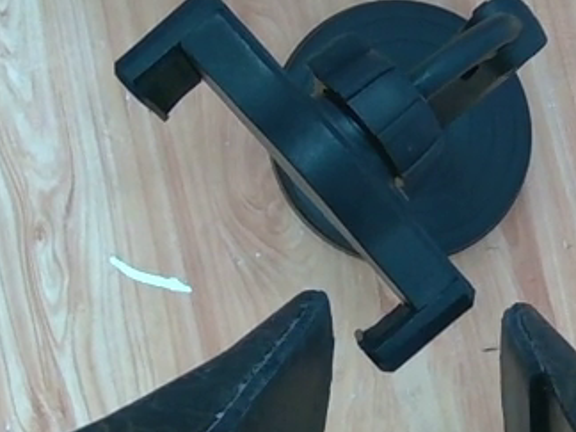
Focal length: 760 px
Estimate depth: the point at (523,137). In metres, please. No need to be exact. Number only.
0.31
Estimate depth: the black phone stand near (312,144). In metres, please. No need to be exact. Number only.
0.13
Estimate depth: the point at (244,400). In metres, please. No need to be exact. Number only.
0.09
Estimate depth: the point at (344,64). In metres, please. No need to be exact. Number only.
0.14
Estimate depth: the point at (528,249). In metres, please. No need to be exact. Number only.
0.33
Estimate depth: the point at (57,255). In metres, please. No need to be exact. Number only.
0.32
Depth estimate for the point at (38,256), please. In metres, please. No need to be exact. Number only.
0.32
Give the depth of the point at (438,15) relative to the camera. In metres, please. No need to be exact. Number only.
0.32
